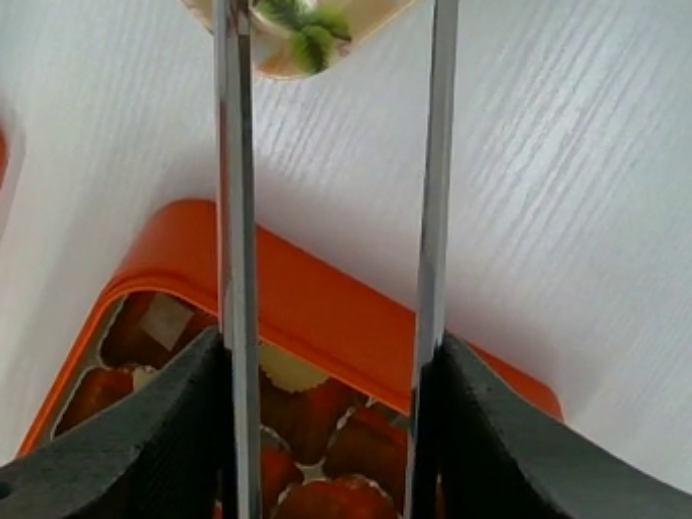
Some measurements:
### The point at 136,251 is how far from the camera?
roughly 25.8 cm

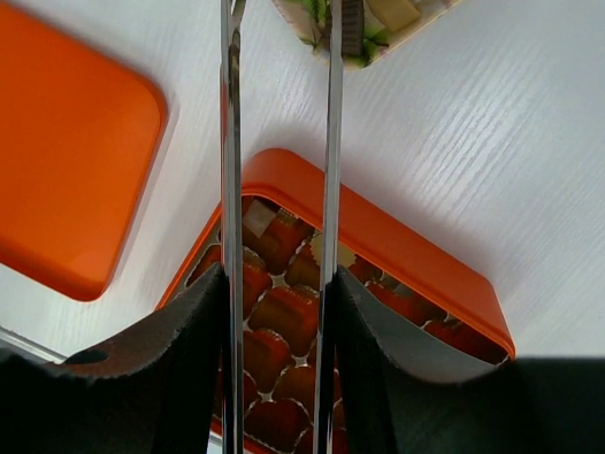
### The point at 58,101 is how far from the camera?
roughly 27.1 cm

